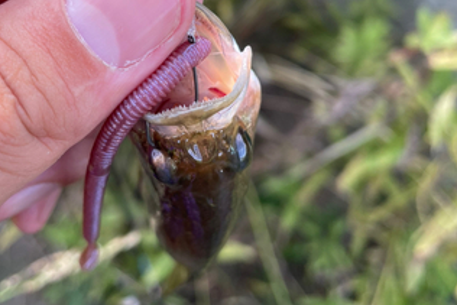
How broad is the pink worm lure near (x=123, y=127) in centimeters? Number only. 0.4
Can you tell how far the pink worm lure near (x=123, y=127) is from the camera in centimeters? Number only. 10.1
